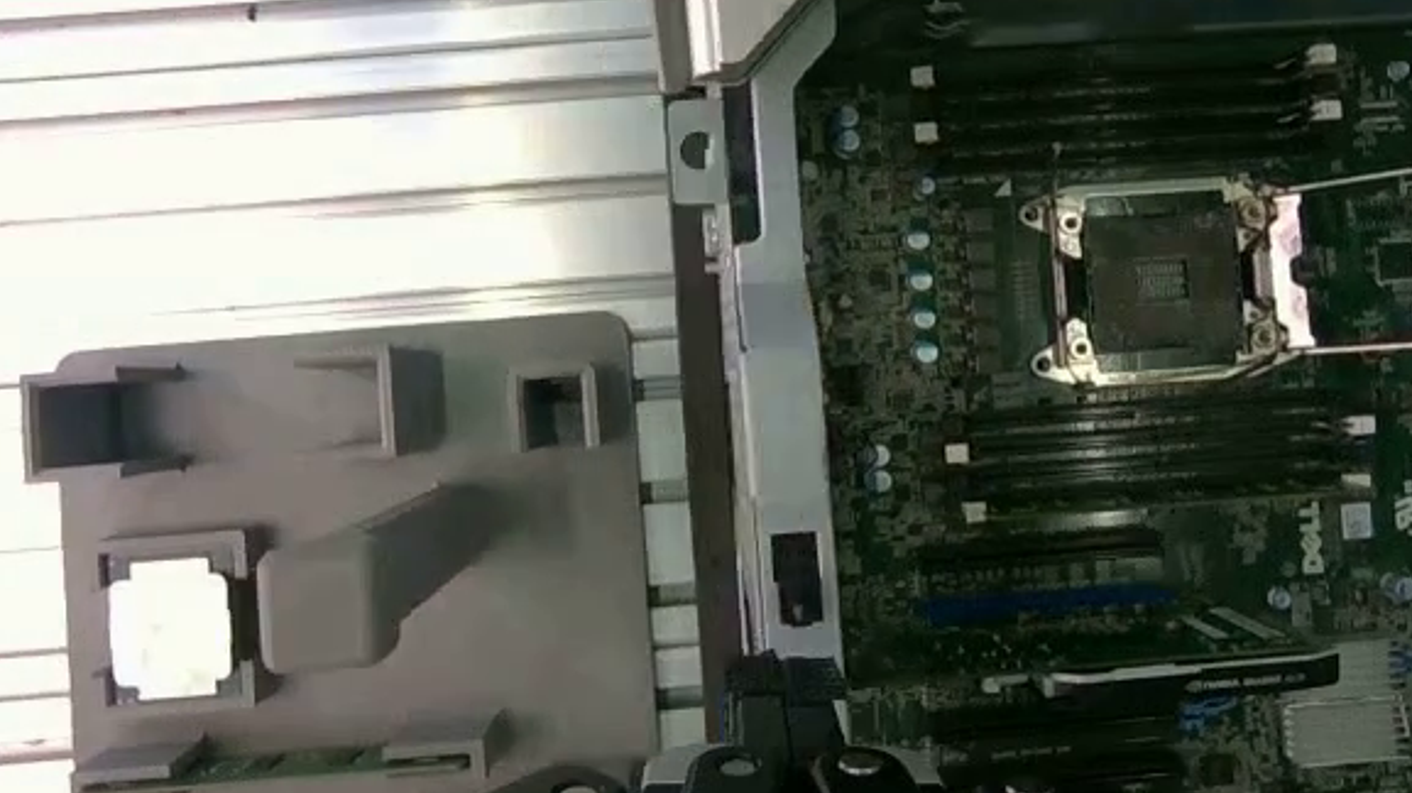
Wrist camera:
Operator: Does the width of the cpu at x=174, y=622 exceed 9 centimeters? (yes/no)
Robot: no
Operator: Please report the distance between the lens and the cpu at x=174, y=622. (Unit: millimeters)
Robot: 346 millimeters
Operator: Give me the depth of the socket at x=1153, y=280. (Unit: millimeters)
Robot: 360 millimeters
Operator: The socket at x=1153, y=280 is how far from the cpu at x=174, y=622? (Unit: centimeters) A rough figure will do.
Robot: 38 centimeters
